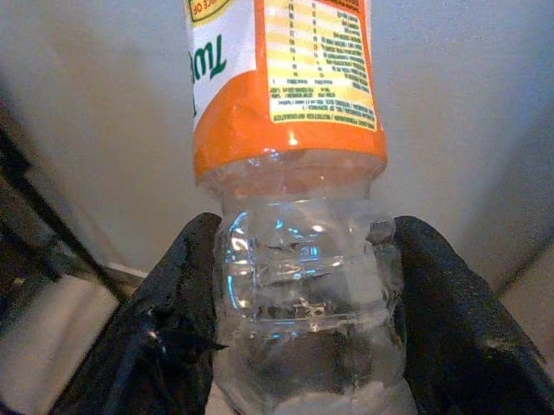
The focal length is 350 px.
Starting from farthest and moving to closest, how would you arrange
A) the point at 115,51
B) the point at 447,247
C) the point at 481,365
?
the point at 115,51
the point at 447,247
the point at 481,365

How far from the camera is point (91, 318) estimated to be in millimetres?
864

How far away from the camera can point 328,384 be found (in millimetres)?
74

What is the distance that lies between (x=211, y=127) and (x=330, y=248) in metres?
0.038

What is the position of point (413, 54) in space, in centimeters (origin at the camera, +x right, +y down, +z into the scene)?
(11.4, -12.7, 29.1)

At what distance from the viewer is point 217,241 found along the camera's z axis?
81 millimetres

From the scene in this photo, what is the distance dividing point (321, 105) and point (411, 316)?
48mm

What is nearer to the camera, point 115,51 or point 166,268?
point 166,268

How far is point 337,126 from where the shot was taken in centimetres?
7.4

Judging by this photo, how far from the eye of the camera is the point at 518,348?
56mm

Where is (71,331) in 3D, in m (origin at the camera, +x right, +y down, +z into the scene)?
(-0.493, 0.299, 0.845)

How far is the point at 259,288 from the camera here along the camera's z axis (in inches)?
2.93

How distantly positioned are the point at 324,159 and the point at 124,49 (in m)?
0.395

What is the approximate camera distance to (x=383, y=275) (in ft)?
0.250

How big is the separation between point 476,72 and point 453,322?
291 mm

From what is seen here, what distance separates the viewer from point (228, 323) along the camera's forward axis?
0.075 meters

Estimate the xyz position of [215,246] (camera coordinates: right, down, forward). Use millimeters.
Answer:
(-14, 9, 80)

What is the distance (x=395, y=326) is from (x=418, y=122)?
30.3 cm

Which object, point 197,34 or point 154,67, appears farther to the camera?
point 154,67

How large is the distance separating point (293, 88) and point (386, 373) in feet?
0.207

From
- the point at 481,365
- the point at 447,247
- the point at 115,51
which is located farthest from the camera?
the point at 115,51

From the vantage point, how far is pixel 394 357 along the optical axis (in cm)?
7.4
